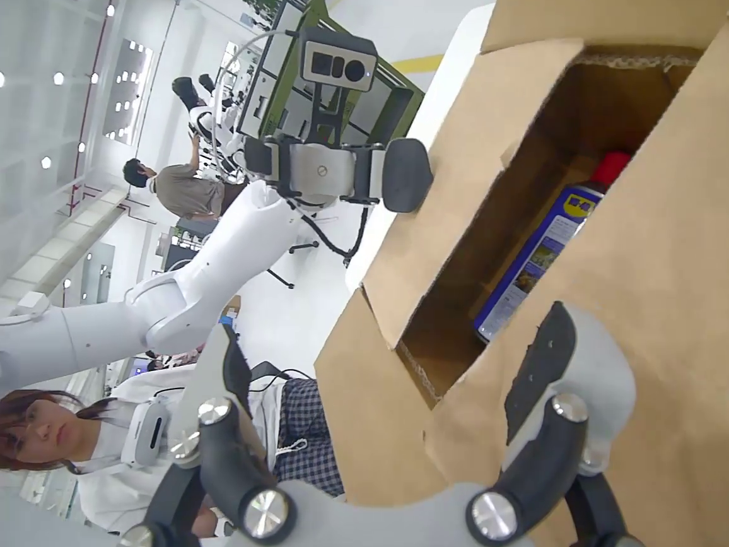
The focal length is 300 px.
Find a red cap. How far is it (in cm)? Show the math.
Pixel: (615, 160)
Endpoints: (600, 183), (621, 152)
Apparent span = sqrt((621 - 600)^2 + (183 - 152)^2) = 37 px
Physical span: about 3.1 cm
Depth = focal length * physical span / apparent span = 300 * 3.1 / 37 = 25.1 cm
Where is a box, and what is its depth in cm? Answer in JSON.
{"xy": [688, 260], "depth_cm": 10.7}
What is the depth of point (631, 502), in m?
0.107
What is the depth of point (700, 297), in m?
0.102
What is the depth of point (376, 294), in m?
0.290
